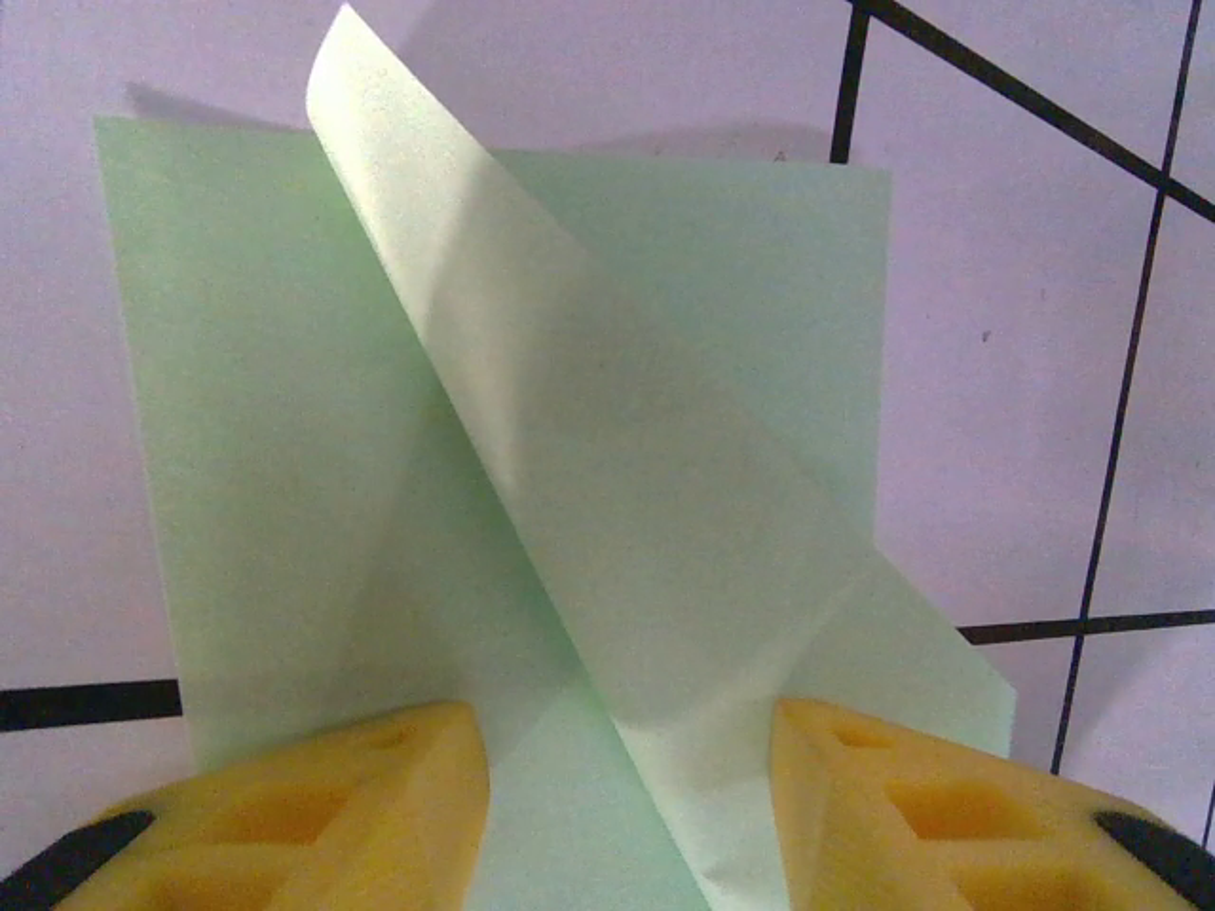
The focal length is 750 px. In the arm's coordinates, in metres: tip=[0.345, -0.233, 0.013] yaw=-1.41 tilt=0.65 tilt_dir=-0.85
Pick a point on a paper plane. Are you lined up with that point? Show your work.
Paper plane: pixel (568, 435)
Spot straight below the gripper: (582, 708)
Error right in the image ≈ -0.003 m
Error up in the image ≈ 0.038 m
Image right, in the arm's axes = (cos(yaw), sin(yaw)) = (cos(-1.41), sin(-1.41)) = (0.160, -0.987)
Image up, in the arm's axes = (-sin(yaw), cos(yaw)) = (0.987, 0.160)
Move = error right × image right + error up × image up = -0.003 × (0.160, -0.987) + 0.038 × (0.987, 0.160) = (0.037, 0.009) m
Goal = tip + move = (0.345, -0.233) + (0.037, 0.009) = (0.382, -0.224) m
Distance to move = √(0.037² + 0.009²) = 0.038 m
Lined up (within 0.02 m)? 0.038 ≥ 0.02, so no
